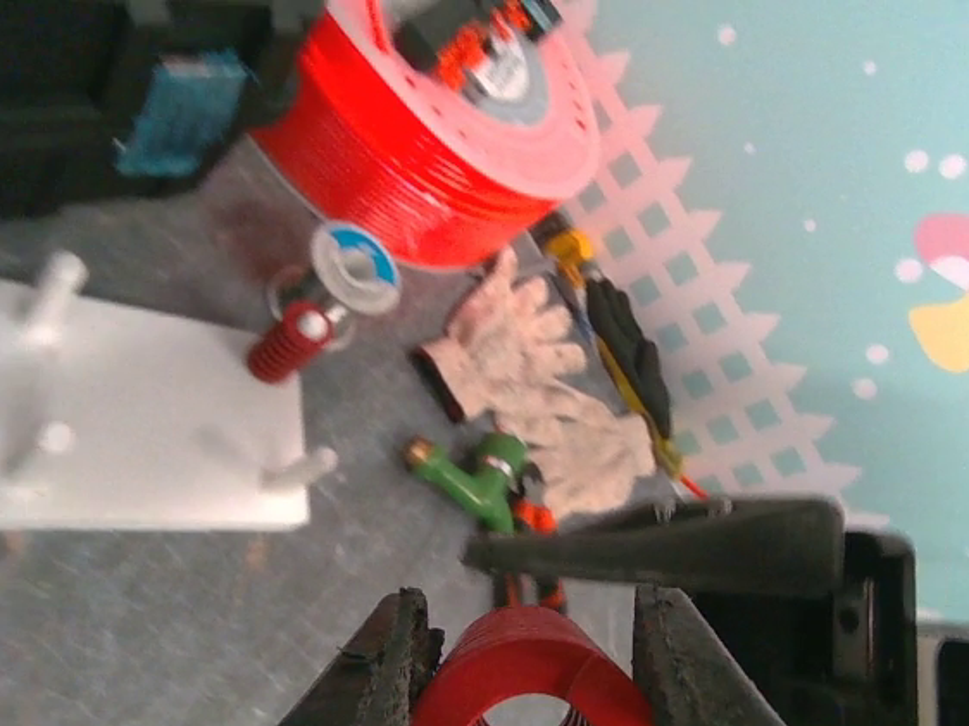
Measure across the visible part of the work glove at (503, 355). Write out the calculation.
True span ≈ 13.5 cm
Opposite edges: (456, 311), (564, 413)
Span in the image = √((564 - 456)² + (413 - 311)²) = 149 px
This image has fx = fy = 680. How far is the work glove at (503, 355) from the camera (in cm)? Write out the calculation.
Depth = focal length × true span / span in the image = 680 × 13.5 / 149 = 61.6 cm
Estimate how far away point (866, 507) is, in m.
0.755
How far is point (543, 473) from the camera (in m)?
0.574
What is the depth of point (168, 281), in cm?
40.5
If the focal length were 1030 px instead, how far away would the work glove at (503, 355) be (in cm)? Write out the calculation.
Depth = focal length × true span / span in the image = 1030 × 13.5 / 149 = 93.3 cm
